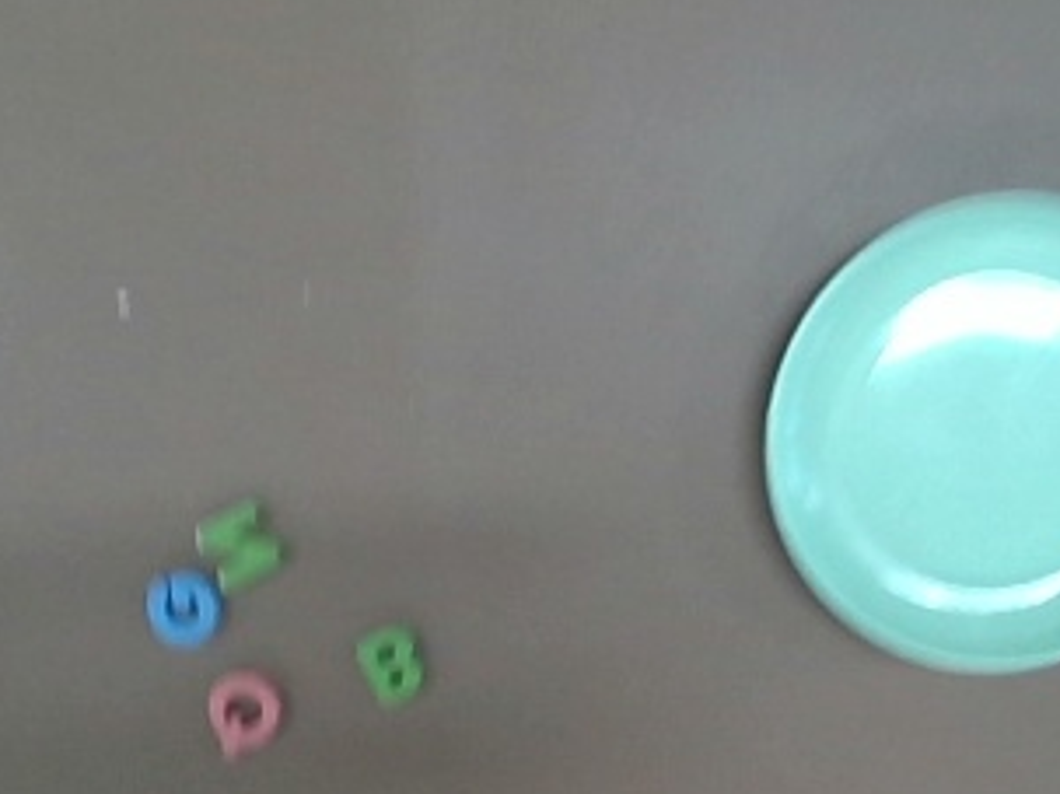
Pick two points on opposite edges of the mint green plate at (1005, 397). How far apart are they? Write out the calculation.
Physical span ≈ 20.1 cm
Edges: (1005, 194), (1005, 669)
Span in the image = 669 − 194 = 475 px
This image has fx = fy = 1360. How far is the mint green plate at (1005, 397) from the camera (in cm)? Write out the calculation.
Depth = focal length × physical span / span in the image = 1360 × 20.1 / 475 = 57.5 cm
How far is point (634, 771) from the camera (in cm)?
62.7
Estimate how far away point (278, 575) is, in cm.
61.7
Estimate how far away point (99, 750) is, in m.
0.636
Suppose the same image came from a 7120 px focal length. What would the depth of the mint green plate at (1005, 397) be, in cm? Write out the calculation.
Depth = focal length × physical span / span in the image = 7120 × 20.1 / 475 = 301.3 cm
